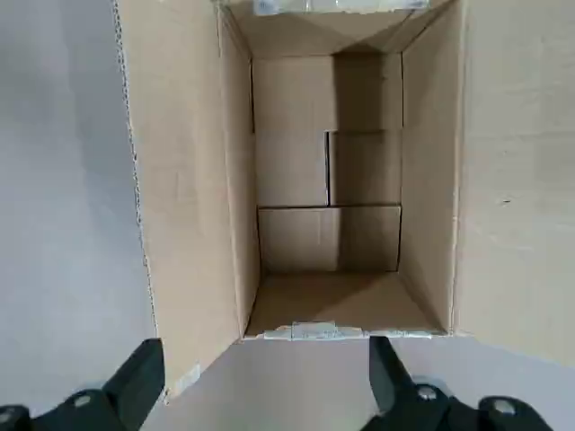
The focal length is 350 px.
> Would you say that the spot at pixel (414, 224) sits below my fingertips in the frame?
no
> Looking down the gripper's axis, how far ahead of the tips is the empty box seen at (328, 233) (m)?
0.400 meters
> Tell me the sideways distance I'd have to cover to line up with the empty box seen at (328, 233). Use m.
right by 0.070 meters
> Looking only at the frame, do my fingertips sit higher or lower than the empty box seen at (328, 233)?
lower
